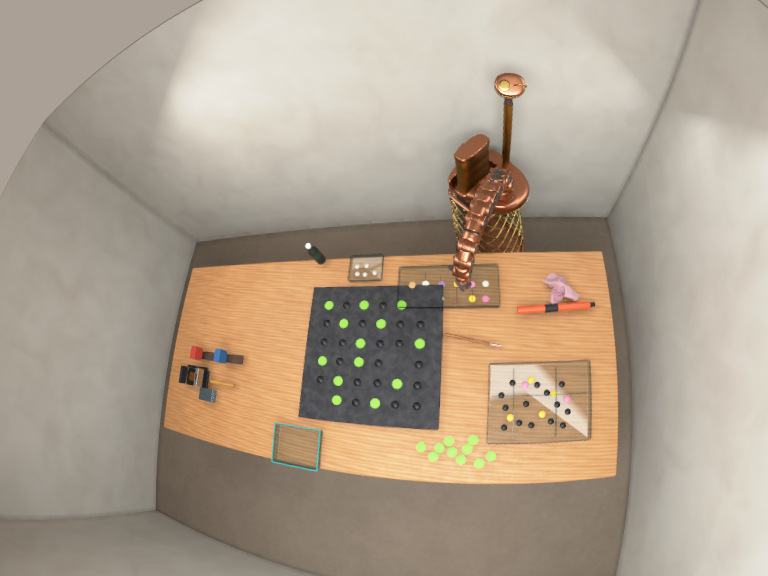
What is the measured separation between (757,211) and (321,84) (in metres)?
2.284

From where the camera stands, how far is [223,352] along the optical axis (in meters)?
2.123

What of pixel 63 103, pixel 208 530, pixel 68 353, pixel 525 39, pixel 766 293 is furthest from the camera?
pixel 208 530

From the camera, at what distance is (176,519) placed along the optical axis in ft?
8.372

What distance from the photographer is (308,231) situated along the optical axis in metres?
3.334

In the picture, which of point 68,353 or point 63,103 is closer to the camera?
point 63,103

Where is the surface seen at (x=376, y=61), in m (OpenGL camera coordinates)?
(-0.040, 1.197, -1.548)

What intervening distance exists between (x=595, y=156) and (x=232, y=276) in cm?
281.7

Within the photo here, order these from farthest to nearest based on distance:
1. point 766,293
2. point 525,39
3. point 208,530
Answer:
point 208,530, point 525,39, point 766,293

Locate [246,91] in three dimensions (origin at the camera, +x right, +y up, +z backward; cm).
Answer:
(-83.2, 118.9, -173.3)

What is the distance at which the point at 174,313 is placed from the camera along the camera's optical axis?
3.376m

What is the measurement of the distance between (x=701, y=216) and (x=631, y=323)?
3.906 ft

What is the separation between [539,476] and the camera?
1.511m

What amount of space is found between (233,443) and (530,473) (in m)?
1.839

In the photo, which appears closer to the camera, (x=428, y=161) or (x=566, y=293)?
(x=566, y=293)

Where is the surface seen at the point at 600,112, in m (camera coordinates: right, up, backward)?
(1.319, 1.070, -1.617)

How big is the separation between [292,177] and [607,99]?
7.565 ft

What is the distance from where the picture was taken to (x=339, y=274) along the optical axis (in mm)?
2231

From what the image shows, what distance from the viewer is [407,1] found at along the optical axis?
119.5 centimetres

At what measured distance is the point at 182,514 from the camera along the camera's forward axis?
2562 millimetres

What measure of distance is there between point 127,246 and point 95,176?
2.564ft

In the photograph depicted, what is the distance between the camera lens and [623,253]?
2.332 meters
